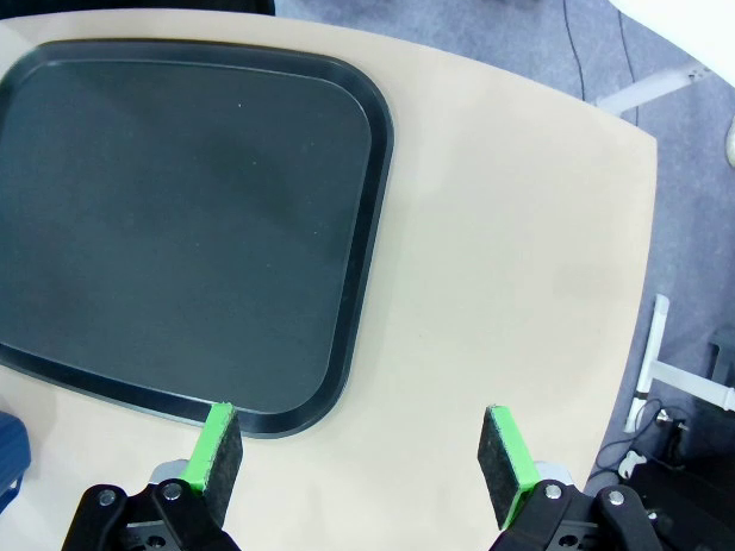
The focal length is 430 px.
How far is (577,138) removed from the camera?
0.314 meters

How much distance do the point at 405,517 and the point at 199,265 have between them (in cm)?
25.7

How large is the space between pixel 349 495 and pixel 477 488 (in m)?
0.107

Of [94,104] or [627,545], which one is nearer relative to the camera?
[627,545]

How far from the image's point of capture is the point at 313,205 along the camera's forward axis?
0.951 feet

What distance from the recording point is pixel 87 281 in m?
0.274

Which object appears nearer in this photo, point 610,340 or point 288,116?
point 288,116

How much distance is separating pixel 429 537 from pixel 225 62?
0.415 m

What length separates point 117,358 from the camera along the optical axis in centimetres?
27.8

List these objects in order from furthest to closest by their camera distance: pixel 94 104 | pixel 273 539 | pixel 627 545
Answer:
pixel 273 539, pixel 94 104, pixel 627 545

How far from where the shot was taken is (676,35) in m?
0.328

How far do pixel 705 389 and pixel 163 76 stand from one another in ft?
4.836

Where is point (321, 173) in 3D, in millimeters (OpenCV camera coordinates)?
(-32, -71, 289)

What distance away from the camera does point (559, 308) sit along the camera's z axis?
0.319 metres

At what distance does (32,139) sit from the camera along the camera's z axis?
0.857ft

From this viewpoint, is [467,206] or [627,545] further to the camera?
[467,206]

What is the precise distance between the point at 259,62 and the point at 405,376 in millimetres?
254

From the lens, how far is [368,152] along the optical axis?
291mm

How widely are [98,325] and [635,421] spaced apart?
165.7 cm

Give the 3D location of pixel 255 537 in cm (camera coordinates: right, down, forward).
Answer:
(-9.3, 21.8, 30.3)

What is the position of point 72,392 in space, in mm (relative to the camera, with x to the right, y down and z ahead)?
(-238, 92, 279)

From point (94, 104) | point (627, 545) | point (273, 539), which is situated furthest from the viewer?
point (273, 539)

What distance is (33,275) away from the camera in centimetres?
26.7
